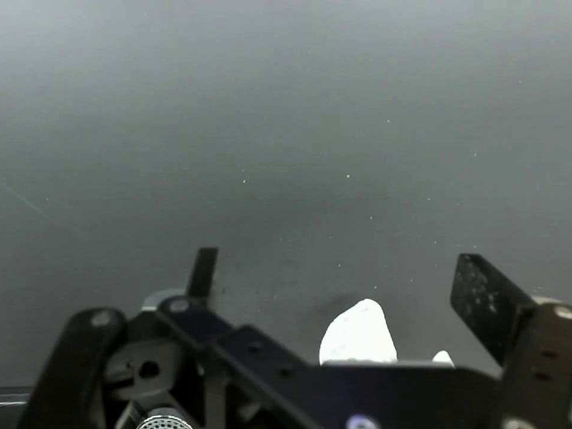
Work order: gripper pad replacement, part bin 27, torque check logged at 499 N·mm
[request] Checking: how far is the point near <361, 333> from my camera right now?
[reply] Approximately 449 millimeters
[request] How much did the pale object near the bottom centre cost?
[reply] I can't tell its price from the photo.
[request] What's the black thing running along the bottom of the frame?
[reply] Robot gripper
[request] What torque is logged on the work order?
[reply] The logged torque is 499 N·mm.
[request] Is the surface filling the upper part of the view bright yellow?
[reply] No, that surface is dark grey.
